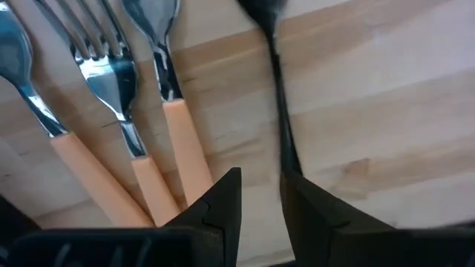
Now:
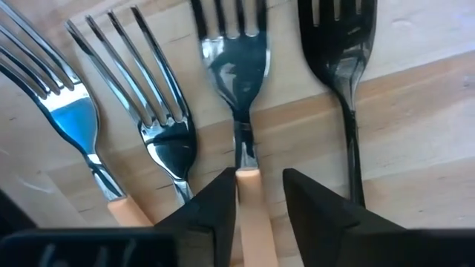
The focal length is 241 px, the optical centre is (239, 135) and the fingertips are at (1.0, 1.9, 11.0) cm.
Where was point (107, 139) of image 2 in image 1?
[44, 74]
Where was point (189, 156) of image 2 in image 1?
[131, 91]
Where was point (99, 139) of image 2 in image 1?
[35, 74]
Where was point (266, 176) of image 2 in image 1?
[201, 111]
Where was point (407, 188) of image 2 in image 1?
[326, 121]
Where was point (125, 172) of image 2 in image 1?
[67, 109]
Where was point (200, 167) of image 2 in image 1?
[142, 103]
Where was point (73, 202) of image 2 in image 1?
[12, 144]
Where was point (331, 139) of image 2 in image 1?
[260, 76]
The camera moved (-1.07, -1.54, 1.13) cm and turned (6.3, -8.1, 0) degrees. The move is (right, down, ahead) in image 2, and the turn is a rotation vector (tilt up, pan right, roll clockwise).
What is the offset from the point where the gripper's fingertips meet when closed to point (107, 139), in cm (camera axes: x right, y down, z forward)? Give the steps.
In image 1: (44, 74)
Lens distortion: small
Without the rotation = (44, 74) rotated by (-6.3, 8.1, 0) degrees = (98, 106)
Parallax in y = 106 - 139 = -33 px
Pixels from centre = 106 - 135 = -29 px
Depth = (focal length * move down - pixels from centre * move ahead) / parallax = (241 * (-1.54) - (-29) * 1.13) / (-33) = (-371.14 - (-32.77)) / (-33) = -338.37 / (-33) = 10.3 cm
Right of the camera = (x - centre x) * depth / focal length = (107 - 239) * 10.3 / 241 = -5.6 cm
Down from the camera = (y - centre y) * depth / focal length = (139 - 135) * 10.3 / 241 = 0.2 cm
From the fingertips = (right, down, depth) - fingertips = (-5.6, 0.2, 10.3) - (1.0, 1.9, 11.0) = (-6.6, -1.7, -0.7) cm
Between the fingers? no
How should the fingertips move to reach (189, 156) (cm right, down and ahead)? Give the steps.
In image 1: (131, 91)
Lens distortion: small
Without the rotation = (131, 91) rotated by (-6.3, 8.1, 0) degrees = (171, 119)
Parallax in y = 119 - 156 = -37 px
Pixels from centre = 119 - 135 = -16 px
Depth = (focal length * move down - pixels from centre * move ahead) / parallax = (241 * (-1.54) - (-16) * 1.13) / (-37) = (-371.14 - (-18.08)) / (-37) = -353.06 / (-37) = 9.5 cm
Right of the camera = (x - centre x) * depth / focal length = (189 - 239) * 9.5 / 241 = -2.0 cm
Down from the camera = (y - centre y) * depth / focal length = (156 - 135) * 9.5 / 241 = 0.8 cm
From the fingertips = (right, down, depth) - fingertips = (-2.0, 0.8, 9.5) - (1.0, 1.9, 11.0) = (-3.0, -1.1, -1.5) cm
Between the fingers? maybe
